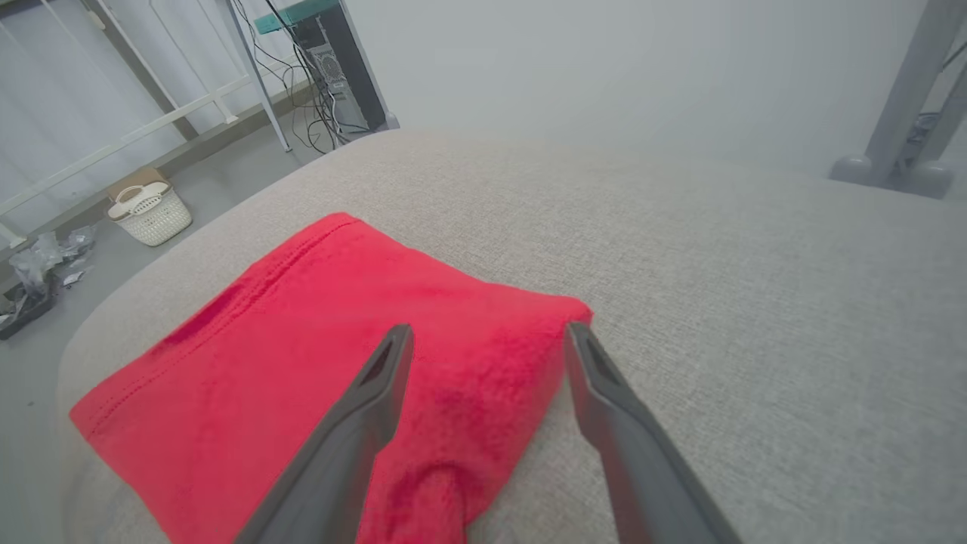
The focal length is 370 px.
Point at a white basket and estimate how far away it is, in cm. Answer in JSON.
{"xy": [149, 212], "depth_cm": 109.1}
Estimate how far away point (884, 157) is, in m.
0.398
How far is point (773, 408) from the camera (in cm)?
13.7
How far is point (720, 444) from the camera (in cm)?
13.2
